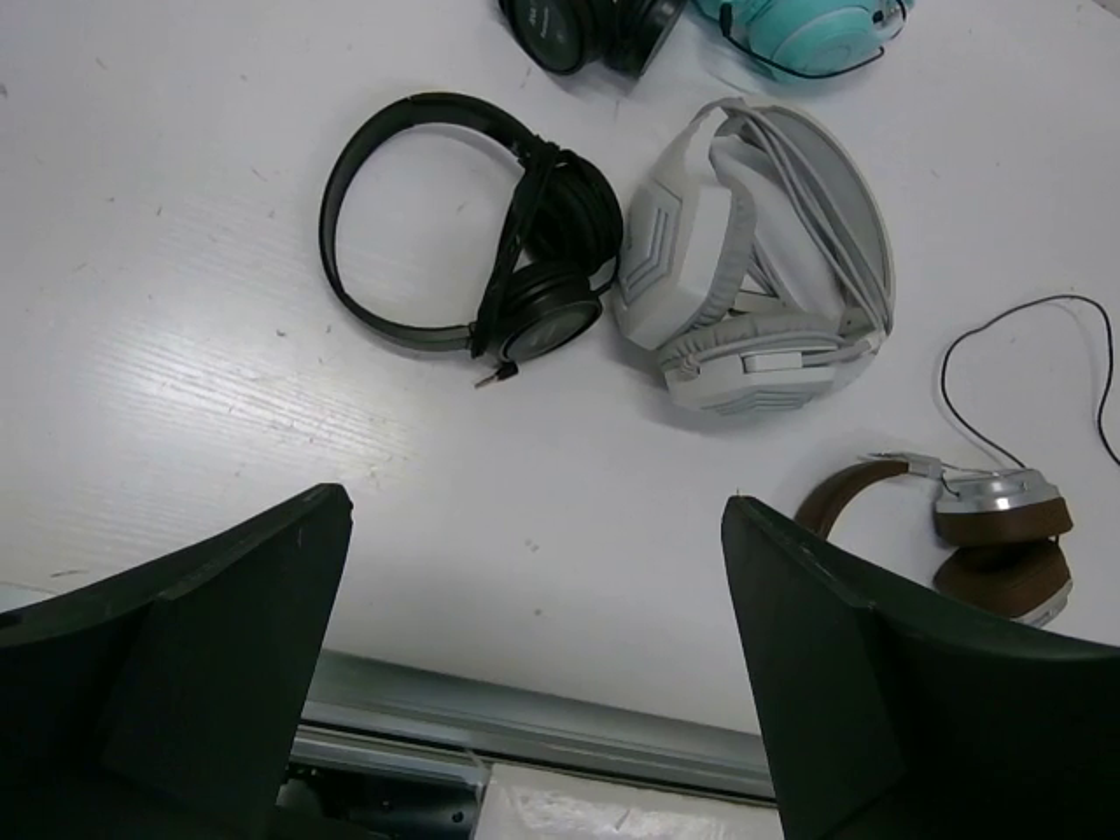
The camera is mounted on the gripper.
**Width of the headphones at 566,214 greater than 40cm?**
no

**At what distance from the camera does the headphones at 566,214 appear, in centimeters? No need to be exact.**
38cm

